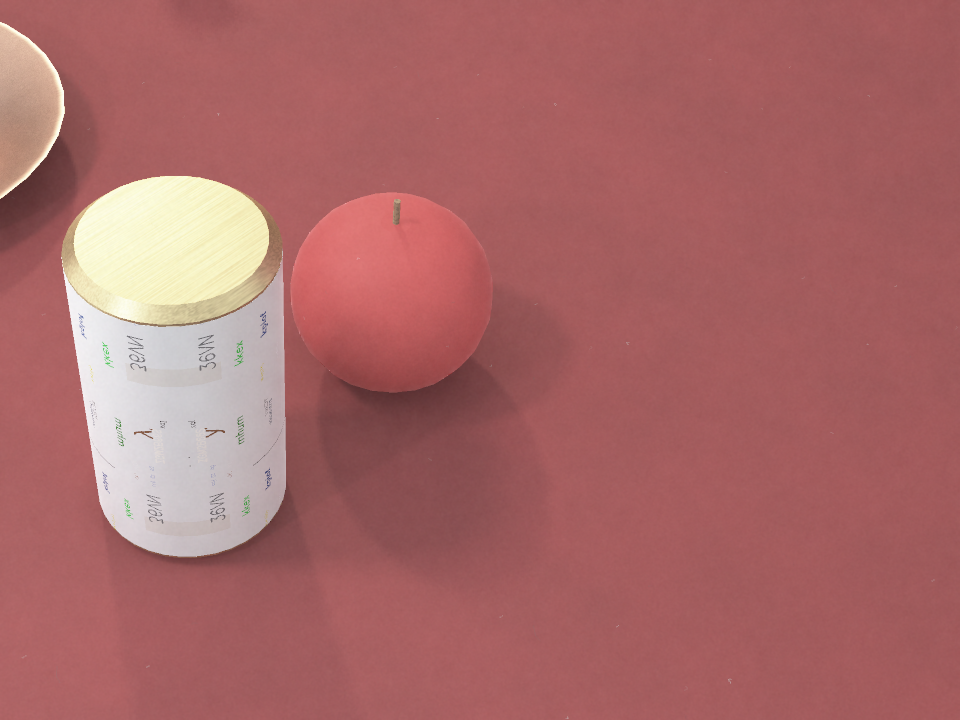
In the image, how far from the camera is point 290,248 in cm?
64.1

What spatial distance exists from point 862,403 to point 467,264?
173 mm

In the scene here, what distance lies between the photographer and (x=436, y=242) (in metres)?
0.549

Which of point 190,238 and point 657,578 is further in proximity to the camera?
point 657,578

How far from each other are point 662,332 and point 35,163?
10.53 inches

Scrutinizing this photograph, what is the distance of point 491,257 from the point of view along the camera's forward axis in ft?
2.123

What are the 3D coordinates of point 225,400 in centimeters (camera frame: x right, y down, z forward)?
(-7.9, 1.3, 47.2)

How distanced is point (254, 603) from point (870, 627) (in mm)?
213

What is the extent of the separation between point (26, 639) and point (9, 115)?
267mm

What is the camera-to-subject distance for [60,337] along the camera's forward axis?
595 millimetres

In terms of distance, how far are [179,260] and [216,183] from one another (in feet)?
0.121

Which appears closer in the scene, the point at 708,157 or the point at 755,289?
the point at 755,289

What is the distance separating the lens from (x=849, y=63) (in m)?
0.768

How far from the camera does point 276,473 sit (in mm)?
524

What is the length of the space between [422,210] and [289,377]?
87 millimetres

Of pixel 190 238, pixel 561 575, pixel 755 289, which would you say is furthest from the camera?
pixel 755 289

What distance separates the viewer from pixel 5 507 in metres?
0.537

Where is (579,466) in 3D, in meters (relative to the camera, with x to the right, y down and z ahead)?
(0.037, 0.040, 0.572)

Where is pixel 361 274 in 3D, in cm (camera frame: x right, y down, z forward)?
(-4.2, -3.0, 54.1)

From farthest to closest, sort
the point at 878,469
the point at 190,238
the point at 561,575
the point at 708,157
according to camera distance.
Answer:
the point at 708,157
the point at 878,469
the point at 561,575
the point at 190,238

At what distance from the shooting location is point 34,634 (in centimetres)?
50.3

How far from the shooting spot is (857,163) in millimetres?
712

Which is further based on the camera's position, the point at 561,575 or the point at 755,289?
the point at 755,289
